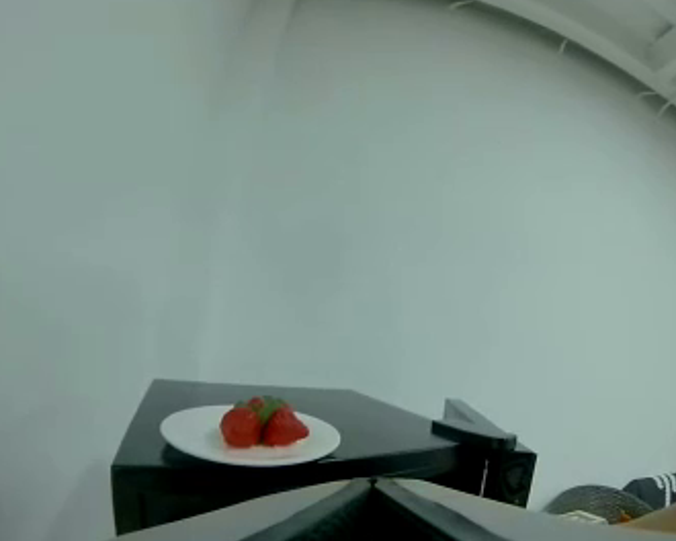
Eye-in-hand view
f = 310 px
foreground pick, the point at (406, 64) vs the point at (486, 326) = point at (486, 326)
measured depth of the point at (343, 236) (metres) = 0.999
lens-to-point at (173, 263) distance (metres) = 0.895
the point at (242, 265) observed depth (metres) = 0.959
Euclidean the point at (482, 109)–the point at (343, 236) (metres) = 0.797
